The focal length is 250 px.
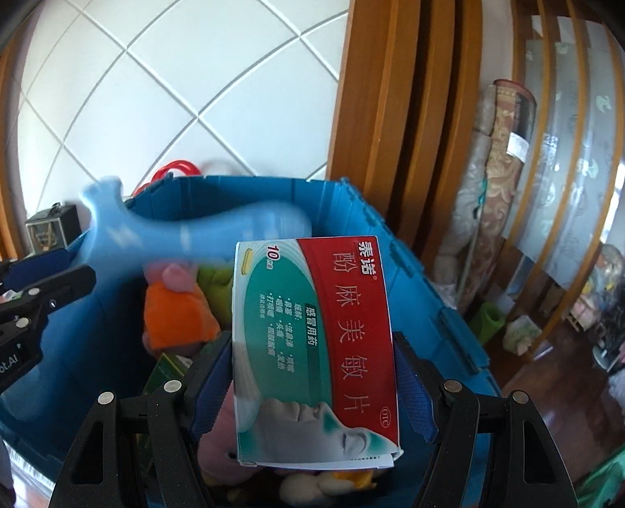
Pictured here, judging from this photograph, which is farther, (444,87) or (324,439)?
(444,87)

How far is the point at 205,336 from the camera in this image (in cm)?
29.3

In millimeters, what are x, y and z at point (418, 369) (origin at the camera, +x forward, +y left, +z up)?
(79, -39, -42)

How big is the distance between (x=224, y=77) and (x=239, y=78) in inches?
1.98

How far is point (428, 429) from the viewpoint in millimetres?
60

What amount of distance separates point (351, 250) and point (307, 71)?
79.3 cm

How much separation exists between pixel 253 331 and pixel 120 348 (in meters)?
0.302

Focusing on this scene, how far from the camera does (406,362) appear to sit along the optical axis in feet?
0.281

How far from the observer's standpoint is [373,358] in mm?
95

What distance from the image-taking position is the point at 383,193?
76.2cm

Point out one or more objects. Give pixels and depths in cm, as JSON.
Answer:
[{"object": "crate", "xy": [420, 300], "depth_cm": 21.2}]

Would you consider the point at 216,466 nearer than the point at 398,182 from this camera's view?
Yes

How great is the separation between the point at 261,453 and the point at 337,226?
1.468 ft

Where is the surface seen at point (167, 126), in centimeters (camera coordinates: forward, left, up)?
(64.5, 46.7, 42.1)

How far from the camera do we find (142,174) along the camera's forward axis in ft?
2.282

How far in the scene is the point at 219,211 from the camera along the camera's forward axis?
1.768 feet

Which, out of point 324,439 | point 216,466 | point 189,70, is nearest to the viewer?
point 324,439

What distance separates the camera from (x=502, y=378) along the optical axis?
2.879 feet
